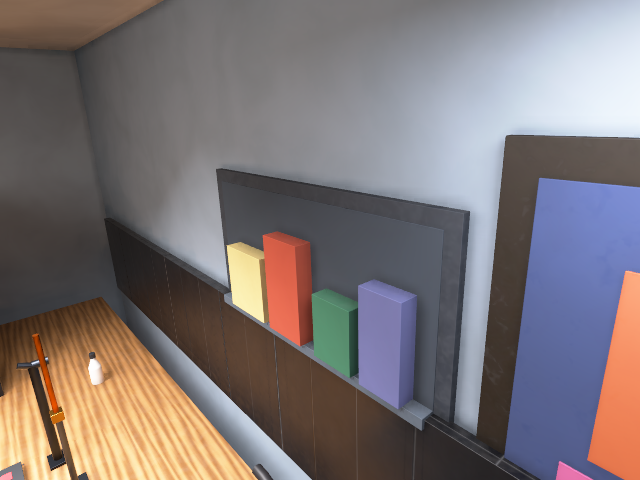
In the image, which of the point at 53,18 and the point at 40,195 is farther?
the point at 40,195

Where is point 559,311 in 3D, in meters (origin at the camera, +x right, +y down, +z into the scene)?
(0.493, 0.147, 0.858)

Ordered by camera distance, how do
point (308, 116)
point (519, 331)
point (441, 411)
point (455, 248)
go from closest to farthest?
point (519, 331)
point (455, 248)
point (441, 411)
point (308, 116)

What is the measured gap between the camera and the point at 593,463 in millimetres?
874

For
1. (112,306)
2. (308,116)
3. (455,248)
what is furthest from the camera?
(112,306)

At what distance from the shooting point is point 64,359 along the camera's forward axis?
2.792 m

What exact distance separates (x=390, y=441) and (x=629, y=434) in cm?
67.9

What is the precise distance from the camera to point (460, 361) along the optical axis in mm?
1118

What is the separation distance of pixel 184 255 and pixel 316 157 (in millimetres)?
1439

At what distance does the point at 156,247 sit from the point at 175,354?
2.878ft

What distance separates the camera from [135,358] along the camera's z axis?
2.775 m

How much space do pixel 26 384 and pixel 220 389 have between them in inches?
46.54

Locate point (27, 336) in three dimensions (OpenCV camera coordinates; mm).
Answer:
(-2178, 719, 3103)

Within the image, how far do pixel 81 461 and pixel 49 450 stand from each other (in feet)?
0.690

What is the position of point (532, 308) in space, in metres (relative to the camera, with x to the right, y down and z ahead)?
(0.459, 0.148, 0.900)

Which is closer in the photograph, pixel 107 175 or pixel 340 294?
pixel 340 294

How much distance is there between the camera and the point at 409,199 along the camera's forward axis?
1128 millimetres

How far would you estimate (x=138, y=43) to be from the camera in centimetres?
233.1

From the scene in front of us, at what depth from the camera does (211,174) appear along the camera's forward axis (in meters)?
2.001

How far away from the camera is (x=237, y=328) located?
1.997 metres

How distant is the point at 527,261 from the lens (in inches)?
35.15

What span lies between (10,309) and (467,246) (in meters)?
3.885

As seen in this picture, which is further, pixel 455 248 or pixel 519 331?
pixel 455 248
